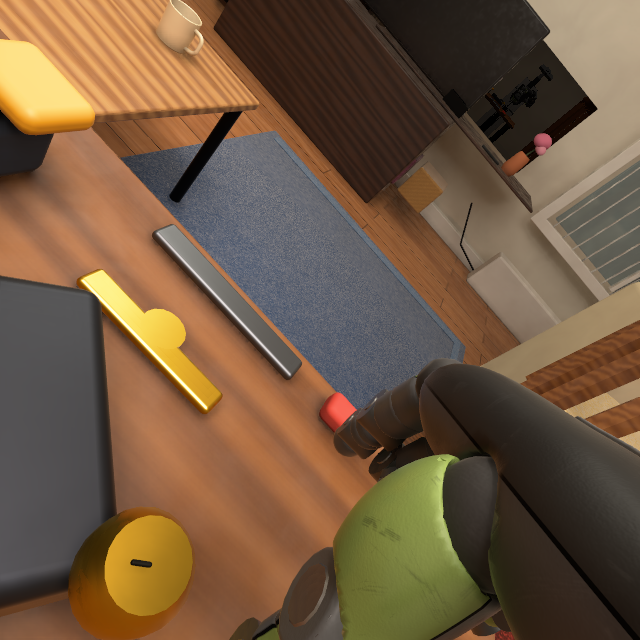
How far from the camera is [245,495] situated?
11.10 inches

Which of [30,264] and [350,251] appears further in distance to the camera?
[350,251]

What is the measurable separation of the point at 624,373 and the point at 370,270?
1.582 meters

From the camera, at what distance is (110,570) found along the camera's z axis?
153 millimetres

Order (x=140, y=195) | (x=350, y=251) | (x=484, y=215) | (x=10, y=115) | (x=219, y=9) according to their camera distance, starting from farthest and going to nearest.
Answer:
(x=484, y=215)
(x=219, y=9)
(x=350, y=251)
(x=140, y=195)
(x=10, y=115)

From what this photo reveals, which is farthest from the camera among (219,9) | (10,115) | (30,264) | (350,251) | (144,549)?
(219,9)

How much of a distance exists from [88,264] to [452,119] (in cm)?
282.7

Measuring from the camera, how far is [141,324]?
289 mm

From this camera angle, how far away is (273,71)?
8.961ft

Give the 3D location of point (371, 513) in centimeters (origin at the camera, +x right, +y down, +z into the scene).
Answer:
(1.0, 3.9, 8.9)

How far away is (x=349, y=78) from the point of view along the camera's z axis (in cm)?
259.0

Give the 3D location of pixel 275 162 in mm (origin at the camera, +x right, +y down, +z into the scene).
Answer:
(-233, -824, 2310)

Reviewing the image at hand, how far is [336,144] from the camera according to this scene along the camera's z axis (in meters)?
2.784

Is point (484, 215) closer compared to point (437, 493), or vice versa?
point (437, 493)

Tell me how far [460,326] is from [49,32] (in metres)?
2.508

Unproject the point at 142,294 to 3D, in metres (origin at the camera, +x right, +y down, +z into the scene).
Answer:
(-0.126, -0.018, 0.313)

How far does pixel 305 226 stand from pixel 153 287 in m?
1.882

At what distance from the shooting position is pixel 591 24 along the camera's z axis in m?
2.772

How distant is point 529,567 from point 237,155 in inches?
87.36

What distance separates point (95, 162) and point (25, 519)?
0.934 feet

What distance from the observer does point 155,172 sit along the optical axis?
1619mm

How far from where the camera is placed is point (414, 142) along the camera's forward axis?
2611 millimetres

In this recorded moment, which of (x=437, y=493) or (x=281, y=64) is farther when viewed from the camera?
(x=281, y=64)
